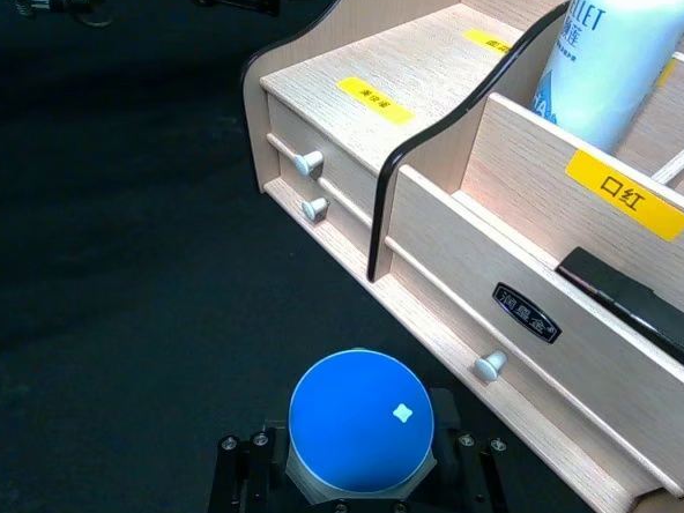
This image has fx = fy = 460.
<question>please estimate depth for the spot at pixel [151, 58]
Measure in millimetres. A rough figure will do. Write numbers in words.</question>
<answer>Four hundred thirty-two millimetres</answer>
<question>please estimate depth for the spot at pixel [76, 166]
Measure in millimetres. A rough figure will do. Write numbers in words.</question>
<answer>Three hundred thirty-three millimetres</answer>
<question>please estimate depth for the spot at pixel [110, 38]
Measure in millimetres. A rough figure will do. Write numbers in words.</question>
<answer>Four hundred fifty-four millimetres</answer>
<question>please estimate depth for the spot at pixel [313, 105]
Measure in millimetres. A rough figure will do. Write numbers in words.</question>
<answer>Two hundred forty-two millimetres</answer>
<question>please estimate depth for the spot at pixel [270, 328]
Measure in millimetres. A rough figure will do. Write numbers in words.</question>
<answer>Two hundred fifty millimetres</answer>
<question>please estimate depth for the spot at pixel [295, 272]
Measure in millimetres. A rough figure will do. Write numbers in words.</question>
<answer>Two hundred seventy-five millimetres</answer>
